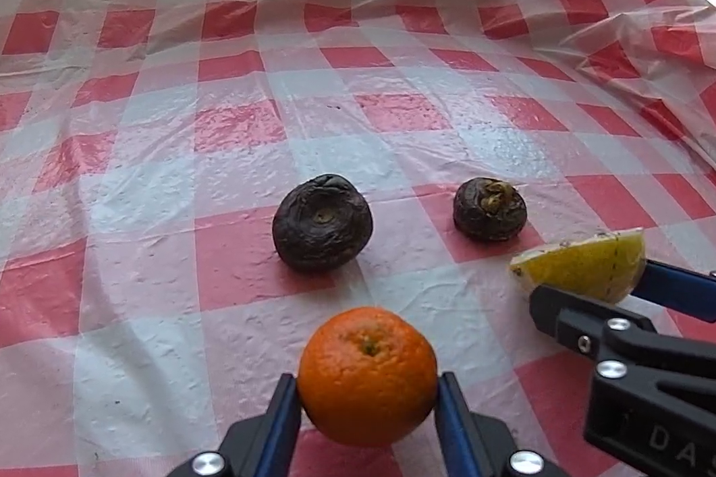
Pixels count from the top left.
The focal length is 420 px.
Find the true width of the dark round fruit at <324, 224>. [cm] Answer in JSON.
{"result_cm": 4.1}
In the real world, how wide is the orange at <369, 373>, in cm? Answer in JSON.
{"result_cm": 3.7}
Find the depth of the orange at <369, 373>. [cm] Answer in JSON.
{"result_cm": 10.2}
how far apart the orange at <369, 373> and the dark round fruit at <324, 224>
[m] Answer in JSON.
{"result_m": 0.078}
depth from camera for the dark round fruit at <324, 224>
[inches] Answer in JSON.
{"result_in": 6.4}
